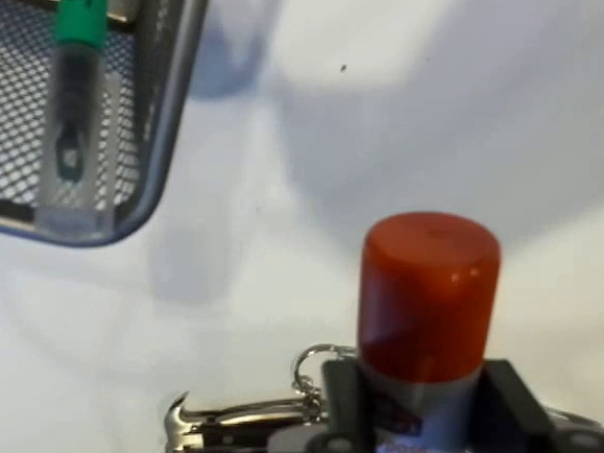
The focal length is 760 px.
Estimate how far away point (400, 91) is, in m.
0.25
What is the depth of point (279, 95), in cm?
25.4
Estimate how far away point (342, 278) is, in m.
0.30
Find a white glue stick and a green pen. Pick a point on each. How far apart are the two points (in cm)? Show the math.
White glue stick: pixel (428, 252), depth ≈ 13.9 cm
Green pen: pixel (71, 217), depth ≈ 14.5 cm
Offset in the image plane ≈ 6.7 cm
Depth offset = 14.5 - 13.9 = 0.6 cm
Total distance = √(offset in the image plane² + depth offset²) = √(6.7² + 0.6²) = 6.7 cm
